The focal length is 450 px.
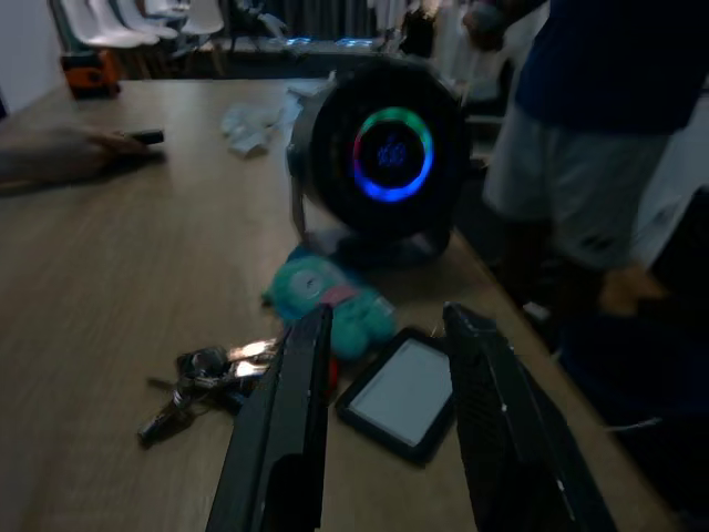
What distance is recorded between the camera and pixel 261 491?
0.201 ft

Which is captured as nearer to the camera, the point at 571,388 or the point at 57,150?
the point at 571,388

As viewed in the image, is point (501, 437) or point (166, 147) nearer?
point (501, 437)

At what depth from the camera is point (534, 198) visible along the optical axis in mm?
1058

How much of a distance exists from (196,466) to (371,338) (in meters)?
0.15

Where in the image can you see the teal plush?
[327, 300]

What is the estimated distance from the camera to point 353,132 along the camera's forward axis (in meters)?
0.38

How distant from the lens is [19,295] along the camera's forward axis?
40.5cm

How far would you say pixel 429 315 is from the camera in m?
0.40

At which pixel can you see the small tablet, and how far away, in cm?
(404,392), 31.7 cm

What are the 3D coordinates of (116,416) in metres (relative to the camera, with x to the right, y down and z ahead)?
(-0.163, 0.098, 0.299)

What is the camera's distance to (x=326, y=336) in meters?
0.09

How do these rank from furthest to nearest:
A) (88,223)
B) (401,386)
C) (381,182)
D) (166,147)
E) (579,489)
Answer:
1. (166,147)
2. (88,223)
3. (381,182)
4. (401,386)
5. (579,489)

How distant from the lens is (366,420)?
296mm

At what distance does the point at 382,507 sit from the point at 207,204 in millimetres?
429

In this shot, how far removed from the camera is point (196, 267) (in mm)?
447

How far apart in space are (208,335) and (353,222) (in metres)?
0.15

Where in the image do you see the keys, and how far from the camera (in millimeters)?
(205, 376), 316 millimeters

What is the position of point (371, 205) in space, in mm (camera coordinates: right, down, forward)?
(12, -57, 394)

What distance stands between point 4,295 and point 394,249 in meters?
0.37
